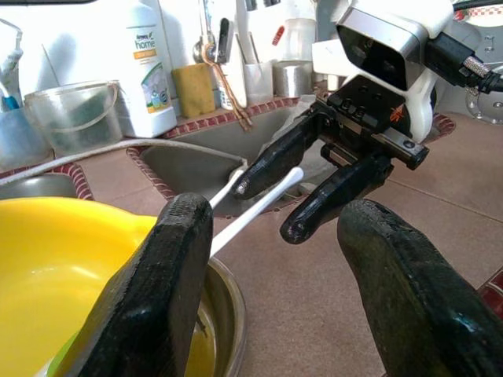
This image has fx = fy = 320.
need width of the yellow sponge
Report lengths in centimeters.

6.8 cm

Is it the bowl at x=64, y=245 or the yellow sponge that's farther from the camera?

The yellow sponge

